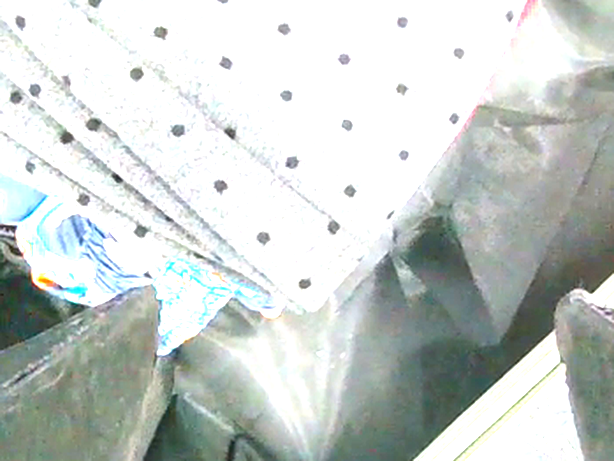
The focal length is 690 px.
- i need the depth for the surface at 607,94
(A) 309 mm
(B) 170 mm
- A
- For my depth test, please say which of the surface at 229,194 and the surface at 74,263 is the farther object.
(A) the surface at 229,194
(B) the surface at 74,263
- B
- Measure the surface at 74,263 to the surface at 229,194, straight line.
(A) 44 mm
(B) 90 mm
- B
